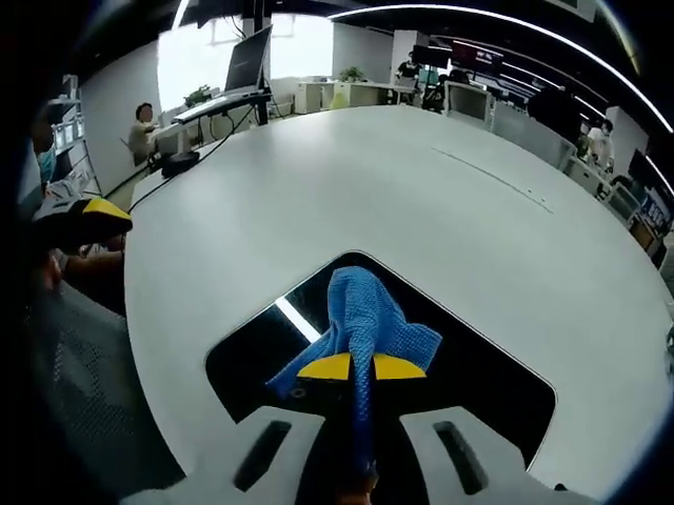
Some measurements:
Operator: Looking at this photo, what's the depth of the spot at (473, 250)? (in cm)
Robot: 19.8 centimeters
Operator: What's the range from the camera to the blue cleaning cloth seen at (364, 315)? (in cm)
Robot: 11.8 centimeters
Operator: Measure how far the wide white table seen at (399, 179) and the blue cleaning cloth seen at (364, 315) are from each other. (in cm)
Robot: 23.2 centimeters
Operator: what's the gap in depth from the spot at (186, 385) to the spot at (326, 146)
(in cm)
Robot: 27.6 centimeters
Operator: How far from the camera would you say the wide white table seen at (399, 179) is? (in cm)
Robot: 29.3 centimeters
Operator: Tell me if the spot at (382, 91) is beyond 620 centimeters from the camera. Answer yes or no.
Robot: No
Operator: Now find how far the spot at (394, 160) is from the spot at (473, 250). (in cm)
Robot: 21.6 centimeters
